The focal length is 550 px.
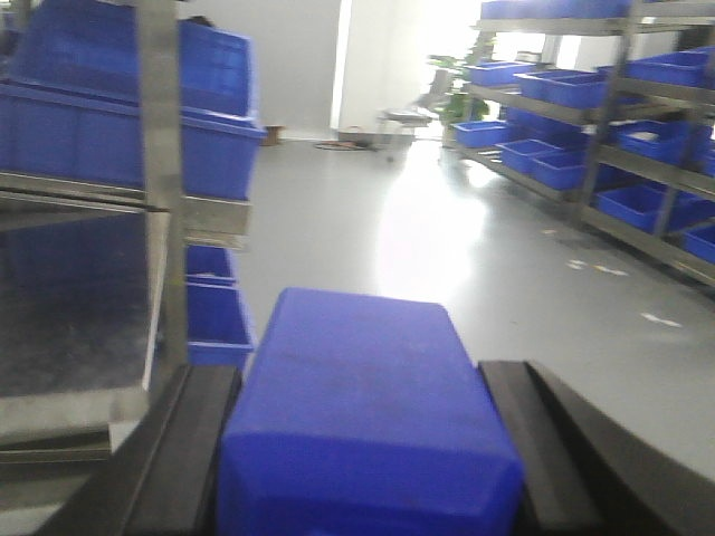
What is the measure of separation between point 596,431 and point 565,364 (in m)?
2.15

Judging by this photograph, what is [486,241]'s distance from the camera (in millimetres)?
3253

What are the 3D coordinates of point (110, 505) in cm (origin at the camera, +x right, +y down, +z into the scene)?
(-3.1, 3.3, 7.1)

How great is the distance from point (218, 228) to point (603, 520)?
41.11 inches

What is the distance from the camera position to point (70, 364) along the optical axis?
20.51 inches

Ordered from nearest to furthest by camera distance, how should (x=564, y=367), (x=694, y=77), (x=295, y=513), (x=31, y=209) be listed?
1. (x=295, y=513)
2. (x=31, y=209)
3. (x=564, y=367)
4. (x=694, y=77)

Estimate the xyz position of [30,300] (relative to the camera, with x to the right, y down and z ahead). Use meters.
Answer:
(-0.358, 0.058, 0.614)

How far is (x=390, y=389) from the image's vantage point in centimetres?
8.9

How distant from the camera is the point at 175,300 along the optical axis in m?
1.05

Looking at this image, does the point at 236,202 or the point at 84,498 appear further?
the point at 236,202

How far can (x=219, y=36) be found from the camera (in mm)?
1217

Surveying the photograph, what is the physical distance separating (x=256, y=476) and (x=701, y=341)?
8.784ft

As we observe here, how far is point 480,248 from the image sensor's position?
314.8 centimetres

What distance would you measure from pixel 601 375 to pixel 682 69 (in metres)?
1.72

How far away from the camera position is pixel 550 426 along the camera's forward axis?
0.09m

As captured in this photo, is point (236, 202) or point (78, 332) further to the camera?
point (236, 202)

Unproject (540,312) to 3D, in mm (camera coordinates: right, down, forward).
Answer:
(814, 280, 2446)

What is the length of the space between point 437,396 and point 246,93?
1237 millimetres

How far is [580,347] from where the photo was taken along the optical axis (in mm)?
2180

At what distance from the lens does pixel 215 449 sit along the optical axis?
83 mm

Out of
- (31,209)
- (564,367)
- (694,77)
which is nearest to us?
(31,209)

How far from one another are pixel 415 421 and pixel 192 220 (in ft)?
3.37

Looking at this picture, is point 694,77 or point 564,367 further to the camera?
point 694,77
